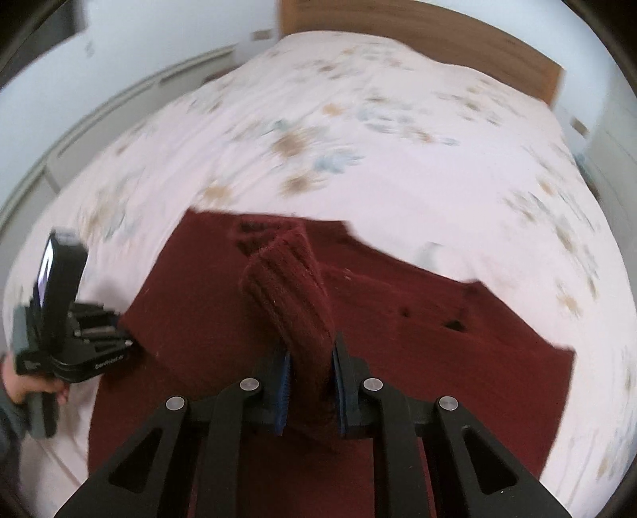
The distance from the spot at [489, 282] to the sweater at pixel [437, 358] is 13.2 cm.
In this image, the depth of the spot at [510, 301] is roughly 22.5 cm.
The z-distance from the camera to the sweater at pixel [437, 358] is 18.4 cm.
